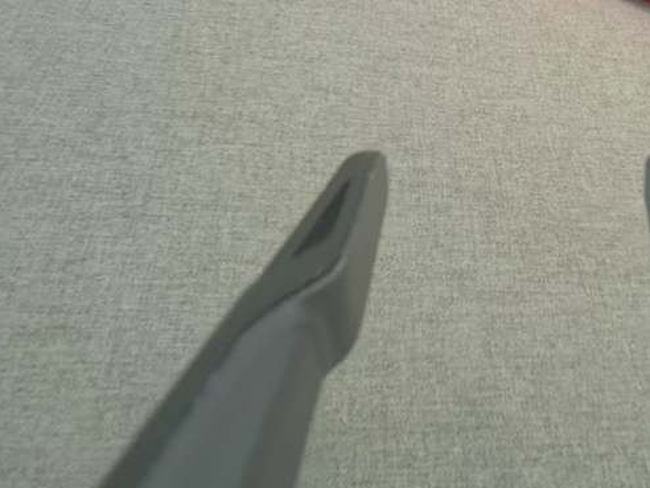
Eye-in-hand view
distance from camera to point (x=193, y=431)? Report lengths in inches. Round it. Estimated at 3 inches.
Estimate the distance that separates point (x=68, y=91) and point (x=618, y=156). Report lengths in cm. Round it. About 19 centimeters.
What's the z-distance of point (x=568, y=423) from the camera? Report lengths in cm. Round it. It's roughly 17 centimeters from the lens.
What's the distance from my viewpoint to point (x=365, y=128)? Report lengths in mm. About 222 millimeters.
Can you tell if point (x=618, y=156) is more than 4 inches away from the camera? yes
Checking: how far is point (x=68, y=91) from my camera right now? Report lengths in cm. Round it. Close to 23 centimeters.
